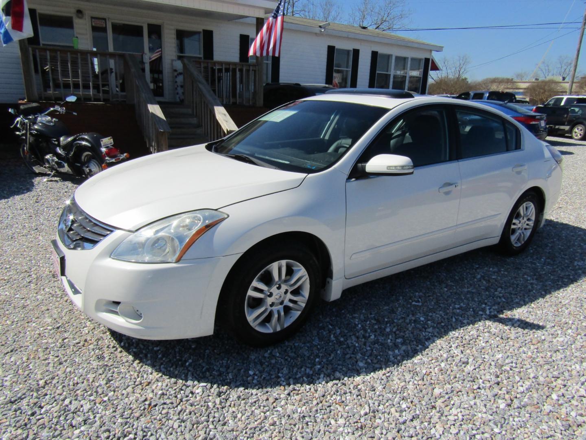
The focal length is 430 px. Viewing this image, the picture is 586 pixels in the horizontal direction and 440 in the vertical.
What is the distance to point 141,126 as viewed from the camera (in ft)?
29.5

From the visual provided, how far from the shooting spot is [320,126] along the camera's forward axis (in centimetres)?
362

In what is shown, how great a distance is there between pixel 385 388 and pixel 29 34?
807cm

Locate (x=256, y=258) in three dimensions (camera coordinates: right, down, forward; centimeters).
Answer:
(-22, 23, 262)

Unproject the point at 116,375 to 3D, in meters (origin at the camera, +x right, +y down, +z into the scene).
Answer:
(-1.06, 0.93, 2.61)

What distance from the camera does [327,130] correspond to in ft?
11.5

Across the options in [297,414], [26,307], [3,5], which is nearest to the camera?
[297,414]

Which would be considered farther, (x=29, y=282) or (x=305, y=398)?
(x=29, y=282)

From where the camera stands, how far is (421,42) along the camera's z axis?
18531 millimetres

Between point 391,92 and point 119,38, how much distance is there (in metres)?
9.55

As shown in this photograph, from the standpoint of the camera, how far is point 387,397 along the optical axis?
8.24ft

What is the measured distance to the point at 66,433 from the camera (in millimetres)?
2166

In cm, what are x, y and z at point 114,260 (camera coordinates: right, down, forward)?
(-101, 23, 244)

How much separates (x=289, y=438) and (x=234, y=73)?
10.7 metres

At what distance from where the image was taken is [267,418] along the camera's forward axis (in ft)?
7.63

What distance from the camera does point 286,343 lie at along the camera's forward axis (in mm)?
2965

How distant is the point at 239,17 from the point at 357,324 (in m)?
10.7

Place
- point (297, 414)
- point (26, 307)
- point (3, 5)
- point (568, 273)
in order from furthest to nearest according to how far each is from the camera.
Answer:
1. point (3, 5)
2. point (568, 273)
3. point (26, 307)
4. point (297, 414)

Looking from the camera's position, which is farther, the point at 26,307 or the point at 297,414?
the point at 26,307

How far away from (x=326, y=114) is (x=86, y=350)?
256cm

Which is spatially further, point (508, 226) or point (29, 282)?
point (508, 226)

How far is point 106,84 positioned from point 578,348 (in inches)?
415

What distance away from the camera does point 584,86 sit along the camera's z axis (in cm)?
4672
